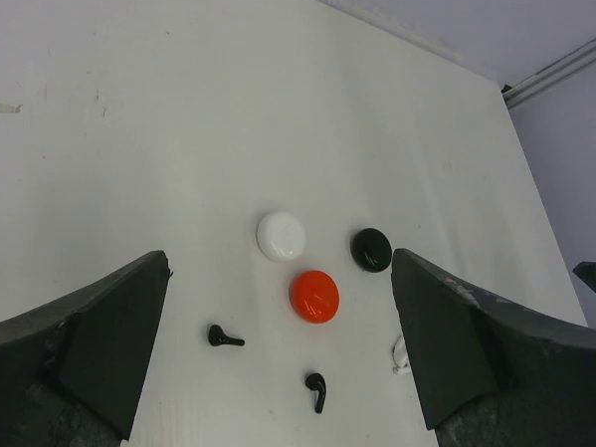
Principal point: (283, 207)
[request] I'm trying to figure out where the glossy black round puck is compared to the tips of the gripper fingers. Can you give me x, y, z in metres? The axes follow the camera: x forward, y right, z up.
[reply] (0.261, 0.095, -0.026)
